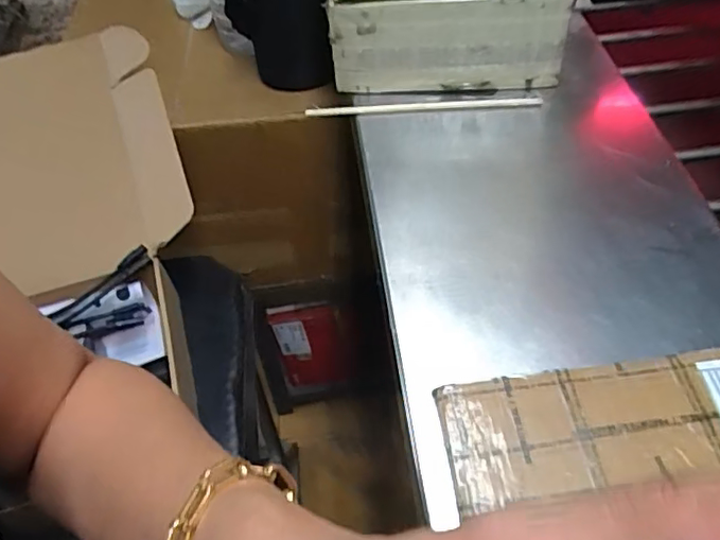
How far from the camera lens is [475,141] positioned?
0.536 meters

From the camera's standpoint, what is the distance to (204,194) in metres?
0.735

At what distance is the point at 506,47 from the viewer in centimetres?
49.2

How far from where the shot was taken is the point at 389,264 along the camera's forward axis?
1.333 feet

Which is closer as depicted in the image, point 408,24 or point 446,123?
point 408,24

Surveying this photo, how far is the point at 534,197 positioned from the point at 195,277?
1.248 ft

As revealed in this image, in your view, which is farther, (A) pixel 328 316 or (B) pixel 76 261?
(A) pixel 328 316

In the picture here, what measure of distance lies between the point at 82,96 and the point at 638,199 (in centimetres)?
54.5

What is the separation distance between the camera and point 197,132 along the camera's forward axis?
665 mm

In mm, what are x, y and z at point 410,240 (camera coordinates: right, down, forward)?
(36, -21, 427)

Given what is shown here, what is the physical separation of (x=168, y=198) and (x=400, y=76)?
0.838 ft

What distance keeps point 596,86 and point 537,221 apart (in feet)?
0.658

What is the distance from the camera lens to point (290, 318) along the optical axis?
1.011 metres

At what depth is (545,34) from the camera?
1.583 ft

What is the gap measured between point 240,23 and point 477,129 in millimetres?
311

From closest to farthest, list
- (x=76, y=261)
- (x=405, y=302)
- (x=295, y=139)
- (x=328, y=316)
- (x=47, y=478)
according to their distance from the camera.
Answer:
(x=47, y=478), (x=405, y=302), (x=76, y=261), (x=295, y=139), (x=328, y=316)

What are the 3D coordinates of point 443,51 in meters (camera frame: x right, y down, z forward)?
(0.068, -0.178, 0.495)

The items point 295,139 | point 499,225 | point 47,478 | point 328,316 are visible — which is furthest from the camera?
point 328,316

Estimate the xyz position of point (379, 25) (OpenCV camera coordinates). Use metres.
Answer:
(0.015, -0.191, 0.477)

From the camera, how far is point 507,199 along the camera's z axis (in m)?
0.463

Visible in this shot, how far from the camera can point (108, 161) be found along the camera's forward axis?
60.3cm

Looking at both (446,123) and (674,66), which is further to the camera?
(674,66)

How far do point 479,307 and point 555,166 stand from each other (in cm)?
16.5
